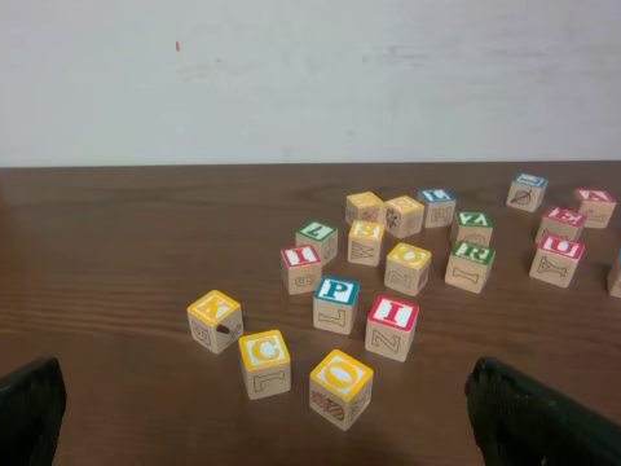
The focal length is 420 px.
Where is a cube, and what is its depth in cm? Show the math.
Location: (340, 376)
Opposite edges: (320, 415), (359, 361)
Size in the image = √((359 − 320)² + (415 − 361)²) = 67 px
Actual size ≈ 4.1 cm
Distance = focal length × actual size / size in the image = 420 × 4.1 / 67 = 25.7 cm
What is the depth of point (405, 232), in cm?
43.1
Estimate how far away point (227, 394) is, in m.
0.285
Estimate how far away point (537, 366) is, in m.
0.289
